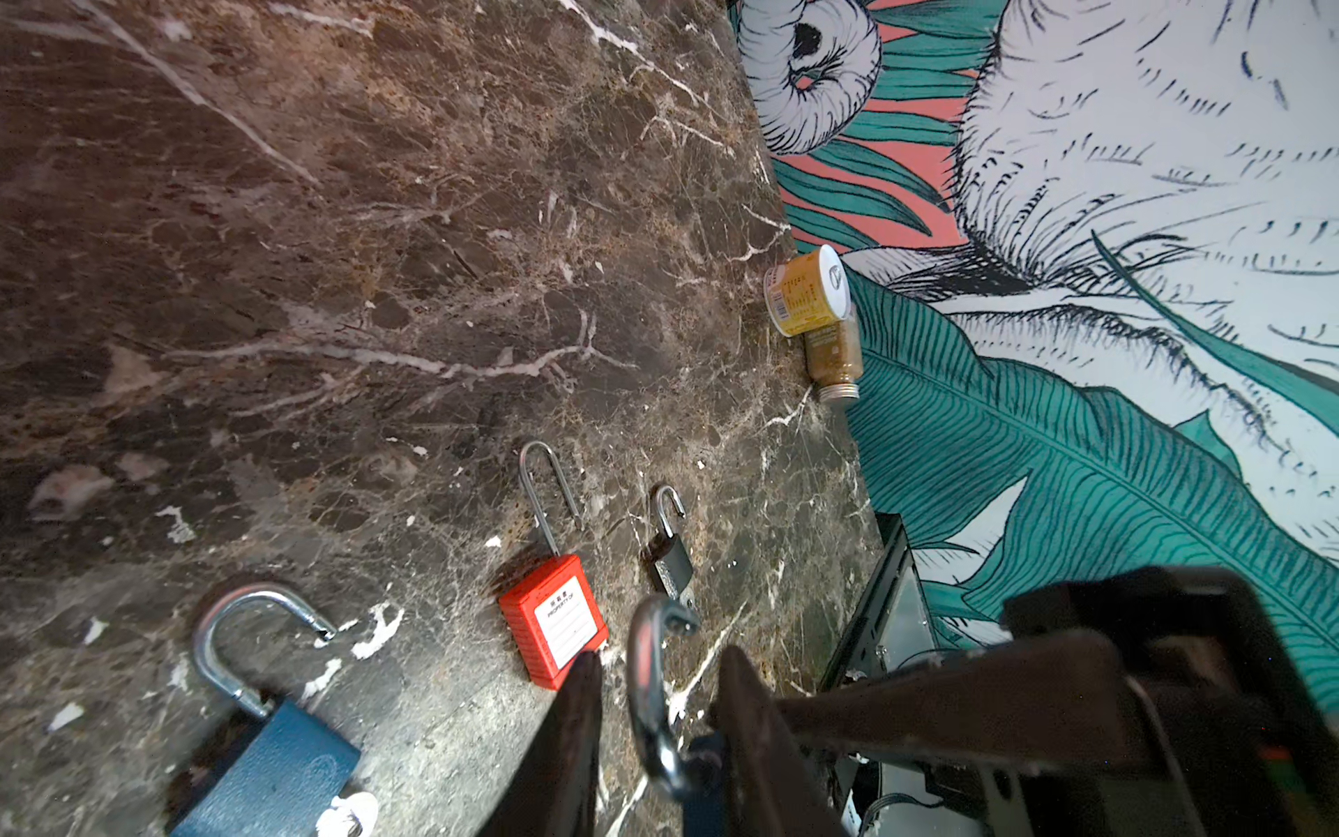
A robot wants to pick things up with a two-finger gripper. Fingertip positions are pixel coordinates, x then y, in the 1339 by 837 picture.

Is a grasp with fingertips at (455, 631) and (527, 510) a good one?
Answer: No

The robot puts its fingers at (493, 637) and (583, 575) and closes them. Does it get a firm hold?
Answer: Yes

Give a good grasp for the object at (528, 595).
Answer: [[524, 541], [580, 669]]

